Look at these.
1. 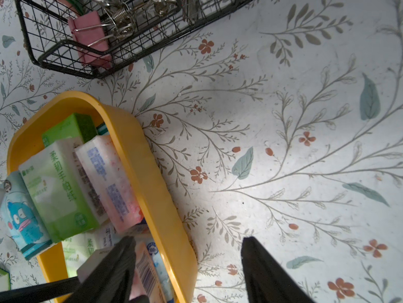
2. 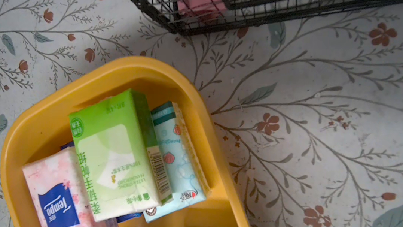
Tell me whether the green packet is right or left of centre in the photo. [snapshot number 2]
left
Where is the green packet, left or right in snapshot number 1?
left
